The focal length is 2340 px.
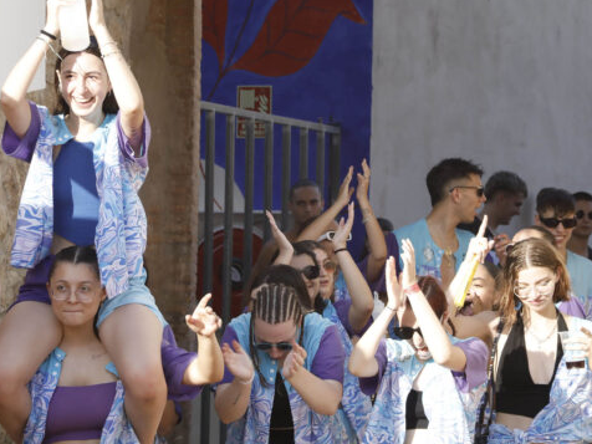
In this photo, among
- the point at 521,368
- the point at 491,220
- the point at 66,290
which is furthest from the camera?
the point at 491,220

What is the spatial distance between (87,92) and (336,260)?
119 inches

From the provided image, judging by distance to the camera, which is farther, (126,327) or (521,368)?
(521,368)

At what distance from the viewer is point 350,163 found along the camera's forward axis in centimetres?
1511

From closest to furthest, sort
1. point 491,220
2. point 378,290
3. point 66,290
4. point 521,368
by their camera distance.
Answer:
point 66,290, point 521,368, point 378,290, point 491,220

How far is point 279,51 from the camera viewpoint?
15754 millimetres

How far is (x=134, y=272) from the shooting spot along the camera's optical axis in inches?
290

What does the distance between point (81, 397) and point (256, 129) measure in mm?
8184

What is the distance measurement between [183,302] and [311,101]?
13.5 feet

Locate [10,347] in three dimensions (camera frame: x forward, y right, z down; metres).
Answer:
(6.93, -0.84, 0.37)

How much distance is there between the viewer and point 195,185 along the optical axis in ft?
38.3

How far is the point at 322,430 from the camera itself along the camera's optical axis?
8472mm

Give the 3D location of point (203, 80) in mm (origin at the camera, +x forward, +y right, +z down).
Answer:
(16237, -642, -983)

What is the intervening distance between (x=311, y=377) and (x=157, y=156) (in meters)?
3.78

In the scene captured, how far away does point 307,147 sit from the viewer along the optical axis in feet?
48.1

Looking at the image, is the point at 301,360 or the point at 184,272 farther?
the point at 184,272

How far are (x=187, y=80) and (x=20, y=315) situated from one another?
15.1 feet

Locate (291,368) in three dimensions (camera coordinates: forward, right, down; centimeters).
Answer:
(767, -1, 48)

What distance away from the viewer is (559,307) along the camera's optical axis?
9.67m

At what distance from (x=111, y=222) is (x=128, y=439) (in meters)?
0.67

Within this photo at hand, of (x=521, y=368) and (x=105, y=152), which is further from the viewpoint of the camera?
(x=521, y=368)

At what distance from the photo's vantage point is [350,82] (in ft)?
50.1

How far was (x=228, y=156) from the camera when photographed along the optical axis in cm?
1280
